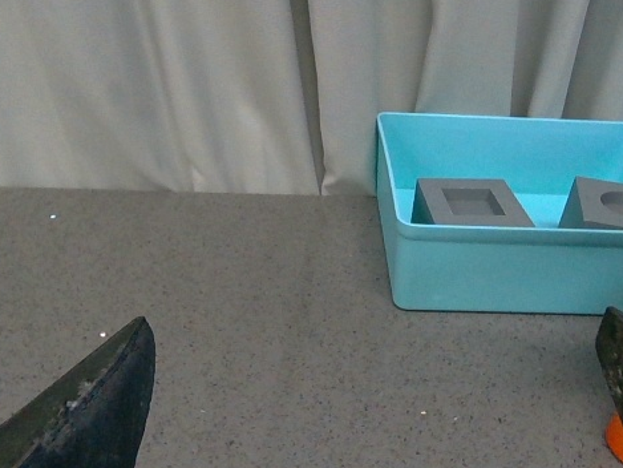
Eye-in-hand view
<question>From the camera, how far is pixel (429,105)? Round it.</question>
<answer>0.61 metres</answer>
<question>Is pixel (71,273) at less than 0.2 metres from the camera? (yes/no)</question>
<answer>no</answer>
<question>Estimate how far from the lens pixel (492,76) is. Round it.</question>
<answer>0.59 metres</answer>
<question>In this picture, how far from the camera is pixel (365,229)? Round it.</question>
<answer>0.60 metres</answer>
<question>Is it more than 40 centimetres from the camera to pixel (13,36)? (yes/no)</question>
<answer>yes</answer>
